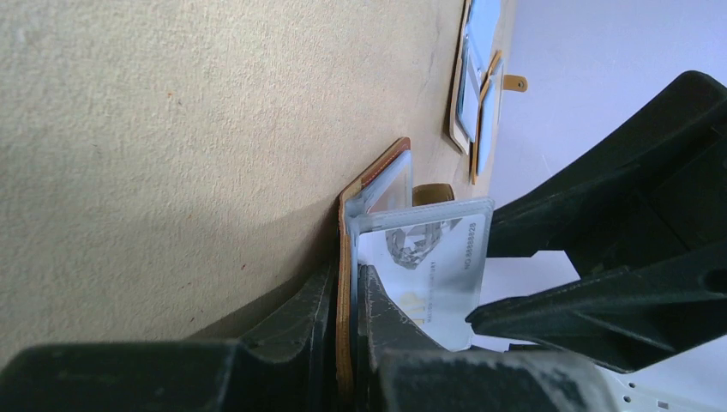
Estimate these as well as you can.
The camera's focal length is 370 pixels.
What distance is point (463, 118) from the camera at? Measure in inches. about 11.8 inches
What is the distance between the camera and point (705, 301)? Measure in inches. about 5.4 inches
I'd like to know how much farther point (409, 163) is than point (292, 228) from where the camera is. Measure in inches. about 3.0 inches
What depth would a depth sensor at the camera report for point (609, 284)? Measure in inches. about 5.3 inches
